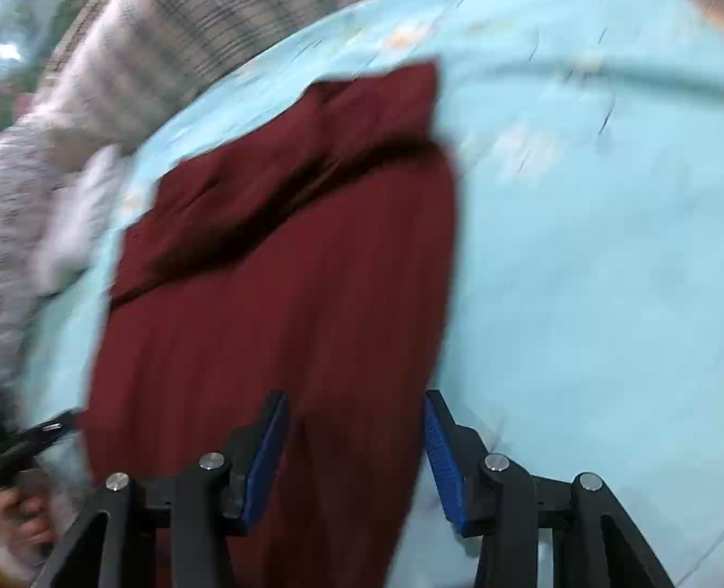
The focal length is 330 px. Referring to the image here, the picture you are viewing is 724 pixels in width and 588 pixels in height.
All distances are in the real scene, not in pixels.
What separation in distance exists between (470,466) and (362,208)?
14.2 centimetres

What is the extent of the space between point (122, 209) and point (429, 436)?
0.730m

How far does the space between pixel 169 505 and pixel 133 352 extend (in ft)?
0.863

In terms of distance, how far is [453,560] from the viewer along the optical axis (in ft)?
0.283

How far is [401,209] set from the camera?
16.4 cm

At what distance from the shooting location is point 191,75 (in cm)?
48.7

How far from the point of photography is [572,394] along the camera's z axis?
0.096 meters

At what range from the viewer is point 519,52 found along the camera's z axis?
0.213 metres

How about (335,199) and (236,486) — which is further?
(335,199)

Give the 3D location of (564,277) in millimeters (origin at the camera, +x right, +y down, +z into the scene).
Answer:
(82, -8, 117)

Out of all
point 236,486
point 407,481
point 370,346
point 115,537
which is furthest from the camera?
point 370,346

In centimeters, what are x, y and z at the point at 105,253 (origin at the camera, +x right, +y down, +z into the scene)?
(-49.1, -8.7, 49.7)

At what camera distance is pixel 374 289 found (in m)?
0.148

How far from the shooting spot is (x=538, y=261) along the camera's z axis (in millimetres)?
125

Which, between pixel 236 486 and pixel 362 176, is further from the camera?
pixel 362 176

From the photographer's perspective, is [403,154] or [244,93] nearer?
[403,154]

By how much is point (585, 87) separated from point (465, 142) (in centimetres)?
10.4

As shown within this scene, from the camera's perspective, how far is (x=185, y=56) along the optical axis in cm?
44.4

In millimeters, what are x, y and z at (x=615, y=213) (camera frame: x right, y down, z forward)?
(114, -38, 115)

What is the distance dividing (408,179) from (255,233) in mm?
126

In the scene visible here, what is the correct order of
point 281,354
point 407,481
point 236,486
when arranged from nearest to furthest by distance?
point 236,486
point 407,481
point 281,354

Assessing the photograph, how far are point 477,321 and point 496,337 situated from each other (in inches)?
0.42

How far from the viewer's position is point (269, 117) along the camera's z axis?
1.329 ft
